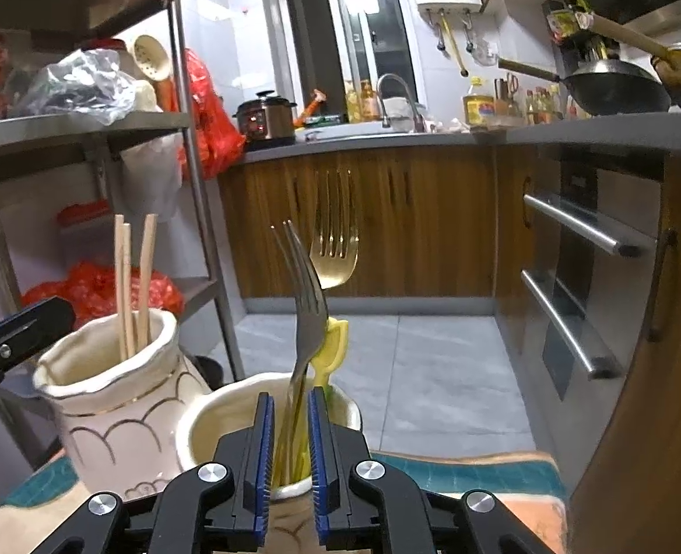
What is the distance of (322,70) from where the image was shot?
76.03 inches

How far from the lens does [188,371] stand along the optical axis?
0.536ft

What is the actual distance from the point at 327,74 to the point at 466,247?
4.352 feet

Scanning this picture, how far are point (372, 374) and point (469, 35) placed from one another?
1.81 meters

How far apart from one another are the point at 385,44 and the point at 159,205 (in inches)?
65.25

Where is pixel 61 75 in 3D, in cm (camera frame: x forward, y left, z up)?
(38.6, 43.4, 35.3)

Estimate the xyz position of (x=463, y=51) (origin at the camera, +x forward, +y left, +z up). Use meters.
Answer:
(1.602, -0.704, 1.236)

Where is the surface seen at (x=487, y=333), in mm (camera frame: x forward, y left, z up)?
(1407, -619, -219)

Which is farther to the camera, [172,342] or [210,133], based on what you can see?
[210,133]

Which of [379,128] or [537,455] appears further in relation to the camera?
[379,128]

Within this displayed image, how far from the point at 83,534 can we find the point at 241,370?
39.35 inches

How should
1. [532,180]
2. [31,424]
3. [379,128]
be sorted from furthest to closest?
[379,128], [532,180], [31,424]

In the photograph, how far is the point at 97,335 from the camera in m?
0.17

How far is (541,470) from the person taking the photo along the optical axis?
0.22 meters

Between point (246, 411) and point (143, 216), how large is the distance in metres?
1.01

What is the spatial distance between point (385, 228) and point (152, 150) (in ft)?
3.19

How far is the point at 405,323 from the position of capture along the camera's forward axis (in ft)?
5.09

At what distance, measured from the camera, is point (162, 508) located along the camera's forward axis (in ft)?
0.18

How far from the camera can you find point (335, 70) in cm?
192.1

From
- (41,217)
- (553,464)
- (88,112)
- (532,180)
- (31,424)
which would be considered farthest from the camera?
(532,180)

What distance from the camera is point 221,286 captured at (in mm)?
906

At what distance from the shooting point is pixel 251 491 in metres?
0.07

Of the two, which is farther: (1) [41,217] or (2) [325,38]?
(2) [325,38]
